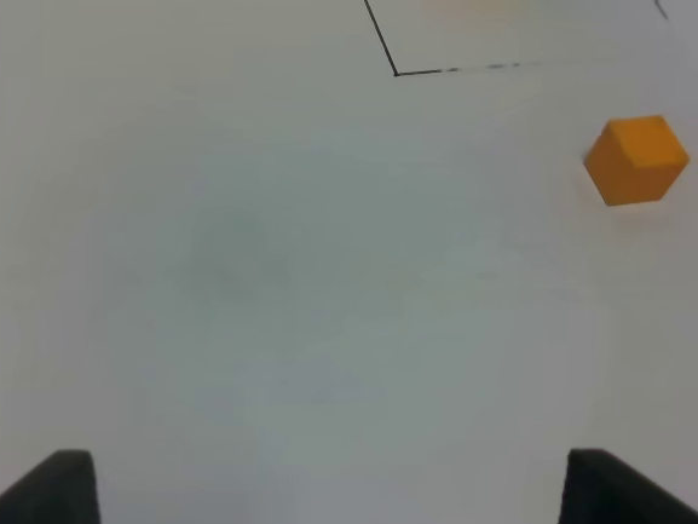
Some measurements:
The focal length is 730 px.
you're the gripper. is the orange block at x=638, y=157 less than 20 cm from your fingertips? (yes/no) no
